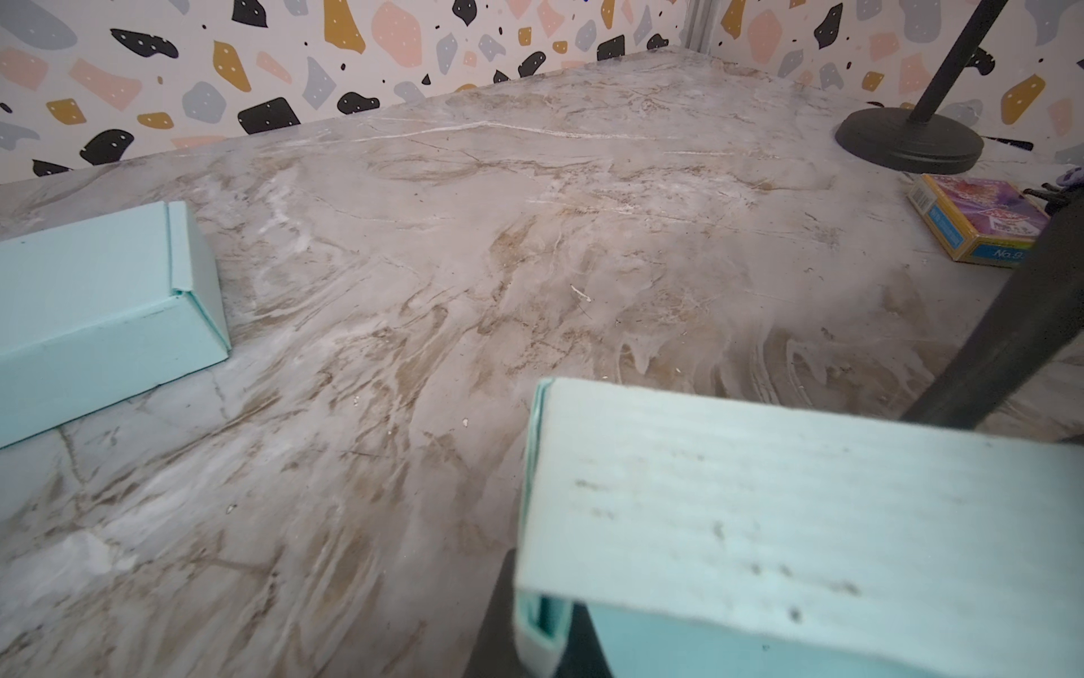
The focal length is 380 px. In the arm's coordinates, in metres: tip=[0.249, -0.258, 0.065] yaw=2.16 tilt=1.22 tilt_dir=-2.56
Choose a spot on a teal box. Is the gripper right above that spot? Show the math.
Teal box: at (110, 298)
Spot straight below the gripper: (531, 577)
Gap right in the image ~ -0.202 m
Gap up in the image ~ 0.122 m
Image right, in the arm's axes = (cos(yaw), sin(yaw)) = (cos(2.16), sin(2.16)) = (-0.556, 0.831)
Image up, in the arm's axes = (-sin(yaw), cos(yaw)) = (-0.831, -0.556)
Move = gap right * image right + gap up * image up = -0.202 * (-0.556, 0.831) + 0.122 * (-0.831, -0.556) = (0.011, -0.236) m
New position = tip + move = (0.249, -0.258) + (0.011, -0.236) = (0.260, -0.494) m
Distance to move = sqrt(0.011**2 + (-0.236)**2) = 0.236 m
Lined up (within 0.02 m)? 0.236 >= 0.02, so no
